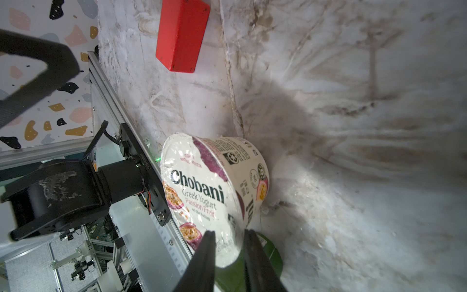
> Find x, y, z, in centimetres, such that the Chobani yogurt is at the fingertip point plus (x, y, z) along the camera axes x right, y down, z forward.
(-0.9, -3.5, -0.1)
